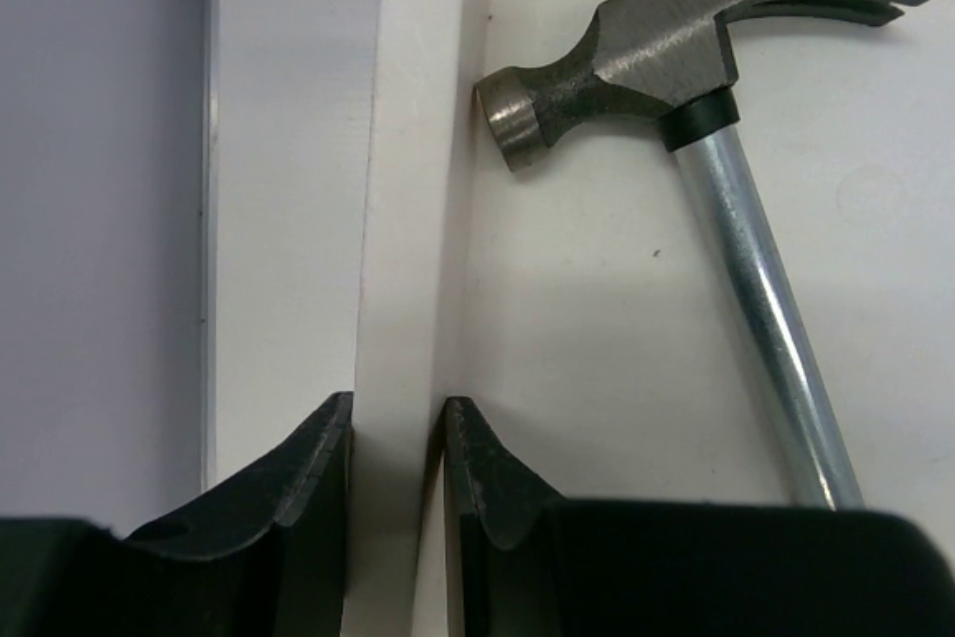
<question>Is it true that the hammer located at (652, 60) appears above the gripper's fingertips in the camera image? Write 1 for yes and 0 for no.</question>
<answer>1</answer>
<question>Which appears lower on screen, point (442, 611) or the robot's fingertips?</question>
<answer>point (442, 611)</answer>
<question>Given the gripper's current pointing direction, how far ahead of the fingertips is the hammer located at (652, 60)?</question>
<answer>3.2cm</answer>
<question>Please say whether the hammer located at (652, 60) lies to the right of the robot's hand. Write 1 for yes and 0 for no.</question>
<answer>1</answer>
